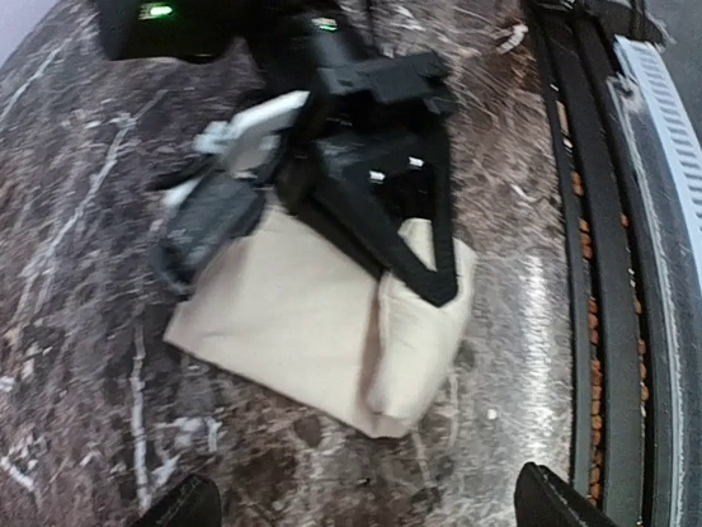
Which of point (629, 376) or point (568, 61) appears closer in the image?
point (629, 376)

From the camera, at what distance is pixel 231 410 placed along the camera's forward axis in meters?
0.209

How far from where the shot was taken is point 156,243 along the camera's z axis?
0.509 feet

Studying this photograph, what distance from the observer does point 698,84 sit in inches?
10.84

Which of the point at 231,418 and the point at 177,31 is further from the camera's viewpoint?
the point at 231,418

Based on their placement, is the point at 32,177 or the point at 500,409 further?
the point at 32,177

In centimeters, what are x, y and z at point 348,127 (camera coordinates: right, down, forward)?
(-0.1, -5.6, 17.5)

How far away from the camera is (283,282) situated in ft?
0.744

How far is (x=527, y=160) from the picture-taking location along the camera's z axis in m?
0.258

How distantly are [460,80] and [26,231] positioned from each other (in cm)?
36.5

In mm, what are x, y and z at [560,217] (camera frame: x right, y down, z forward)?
(124, -27, 237)

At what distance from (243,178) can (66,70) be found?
0.418 m

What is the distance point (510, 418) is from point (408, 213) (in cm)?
11.0

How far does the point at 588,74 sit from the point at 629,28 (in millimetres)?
110

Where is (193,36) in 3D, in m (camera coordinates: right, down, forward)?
(-0.070, -0.100, 0.166)

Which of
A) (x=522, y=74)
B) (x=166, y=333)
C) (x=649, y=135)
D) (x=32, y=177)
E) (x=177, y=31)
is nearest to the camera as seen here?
(x=177, y=31)

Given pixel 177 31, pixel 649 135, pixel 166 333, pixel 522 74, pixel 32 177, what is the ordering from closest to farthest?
pixel 177 31 < pixel 166 333 < pixel 649 135 < pixel 522 74 < pixel 32 177

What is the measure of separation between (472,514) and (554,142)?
0.231 metres

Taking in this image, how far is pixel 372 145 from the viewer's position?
0.175 metres

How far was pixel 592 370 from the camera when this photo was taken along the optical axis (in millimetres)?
197

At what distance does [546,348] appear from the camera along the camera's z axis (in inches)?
8.02

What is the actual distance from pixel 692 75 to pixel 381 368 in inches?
14.80

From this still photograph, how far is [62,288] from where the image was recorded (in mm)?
258
